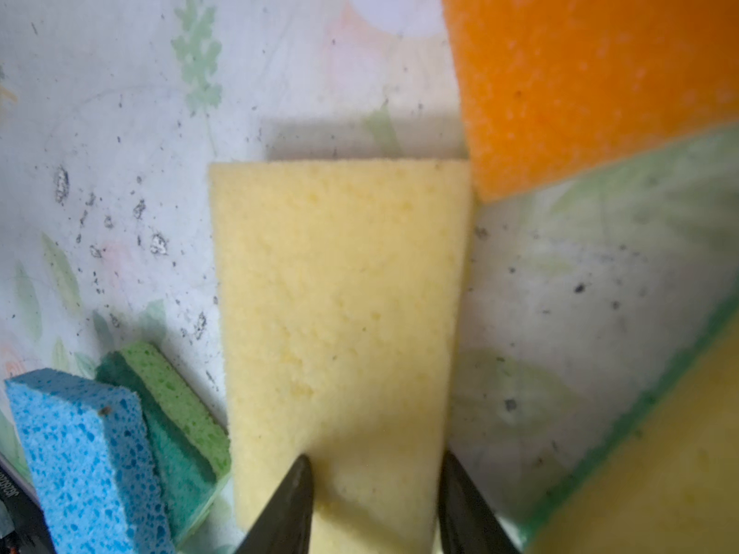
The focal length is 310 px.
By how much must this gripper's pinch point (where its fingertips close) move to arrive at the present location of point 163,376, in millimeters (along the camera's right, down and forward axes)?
(-90, -15, 43)

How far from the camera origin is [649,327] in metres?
0.067

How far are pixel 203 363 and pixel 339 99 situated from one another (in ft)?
0.363

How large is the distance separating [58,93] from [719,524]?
0.246m

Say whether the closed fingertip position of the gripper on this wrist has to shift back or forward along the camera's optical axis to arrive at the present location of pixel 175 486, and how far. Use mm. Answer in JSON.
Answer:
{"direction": "forward", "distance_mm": 31}

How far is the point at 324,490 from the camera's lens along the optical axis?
78 mm

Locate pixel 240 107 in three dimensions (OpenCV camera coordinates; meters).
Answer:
(-0.041, -0.051, 0.104)

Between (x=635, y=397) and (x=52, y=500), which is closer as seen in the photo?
(x=635, y=397)

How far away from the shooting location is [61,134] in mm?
147

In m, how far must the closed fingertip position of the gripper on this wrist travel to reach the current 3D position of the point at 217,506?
0.104

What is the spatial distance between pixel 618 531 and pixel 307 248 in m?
0.087

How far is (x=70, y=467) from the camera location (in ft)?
0.417

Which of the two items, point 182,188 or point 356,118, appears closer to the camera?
point 356,118

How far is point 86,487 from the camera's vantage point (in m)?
0.123

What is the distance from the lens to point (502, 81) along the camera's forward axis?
0.057 meters

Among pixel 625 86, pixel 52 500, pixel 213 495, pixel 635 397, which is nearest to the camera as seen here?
pixel 625 86

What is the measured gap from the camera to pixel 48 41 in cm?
13.9

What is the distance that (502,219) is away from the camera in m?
0.077

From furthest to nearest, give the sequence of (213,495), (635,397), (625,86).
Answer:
(213,495)
(635,397)
(625,86)

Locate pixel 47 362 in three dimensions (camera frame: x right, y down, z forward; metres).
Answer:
(-0.201, 0.050, 0.195)

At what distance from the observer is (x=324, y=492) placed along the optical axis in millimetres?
84

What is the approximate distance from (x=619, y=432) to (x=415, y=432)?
50 millimetres

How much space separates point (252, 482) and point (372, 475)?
0.152 ft

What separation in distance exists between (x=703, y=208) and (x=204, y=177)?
0.456 feet

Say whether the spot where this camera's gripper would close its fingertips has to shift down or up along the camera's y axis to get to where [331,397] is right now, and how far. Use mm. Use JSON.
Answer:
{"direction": "up", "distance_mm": 26}

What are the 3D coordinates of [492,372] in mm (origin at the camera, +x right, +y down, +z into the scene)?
(33, 25, 83)
